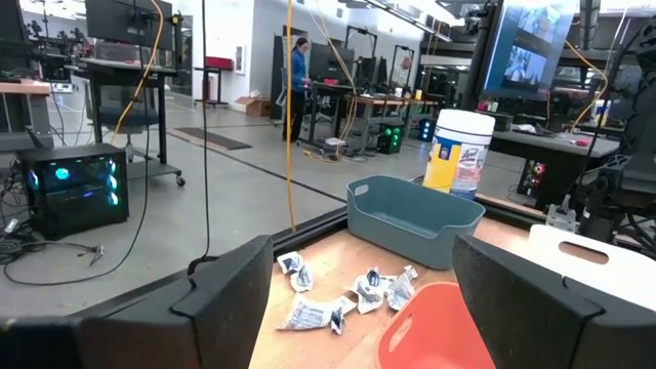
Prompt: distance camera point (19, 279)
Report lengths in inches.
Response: approximately 60.4 inches

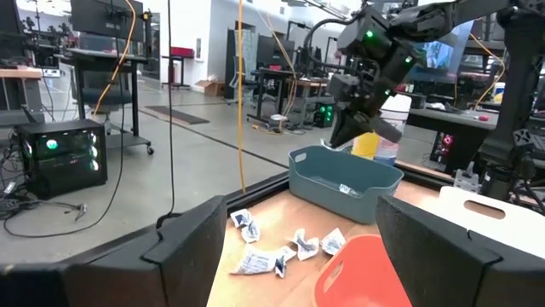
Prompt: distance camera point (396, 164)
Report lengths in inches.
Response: approximately 30.5 inches

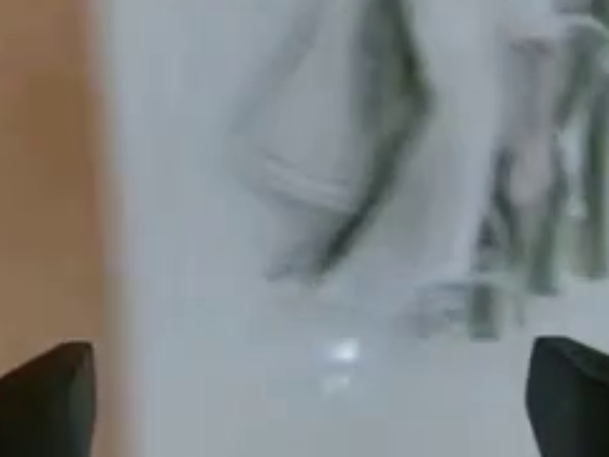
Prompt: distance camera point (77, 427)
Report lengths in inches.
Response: approximately 3.7 inches

